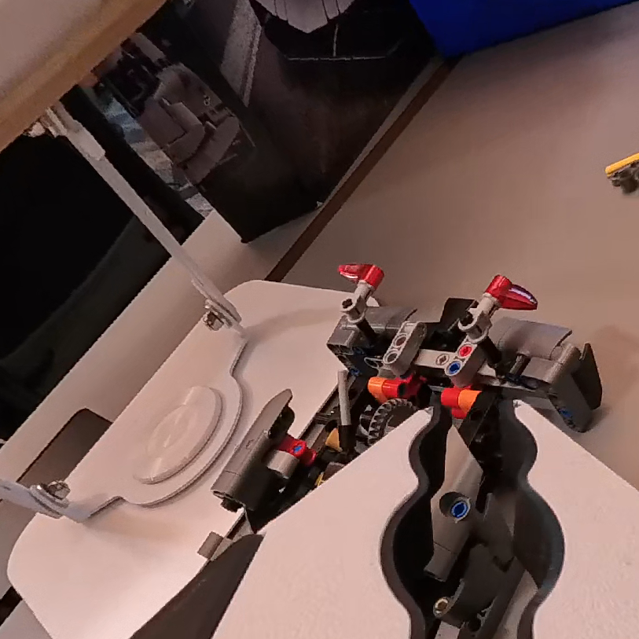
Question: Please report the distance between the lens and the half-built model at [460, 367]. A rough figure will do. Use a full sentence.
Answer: Along the camera's viewing axis, the half-built model at [460, 367] is 220 mm out.

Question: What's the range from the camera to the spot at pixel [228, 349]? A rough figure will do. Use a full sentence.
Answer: From where the picture was taken, the spot at pixel [228, 349] is about 406 mm away.

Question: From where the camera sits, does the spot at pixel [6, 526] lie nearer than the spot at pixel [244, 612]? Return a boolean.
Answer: False

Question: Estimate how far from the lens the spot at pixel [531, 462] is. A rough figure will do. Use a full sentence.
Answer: The range from the camera to the spot at pixel [531, 462] is 105 mm.

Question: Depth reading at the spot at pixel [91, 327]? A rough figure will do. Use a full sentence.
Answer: In camera coordinates, the spot at pixel [91, 327] has a depth of 1211 mm.

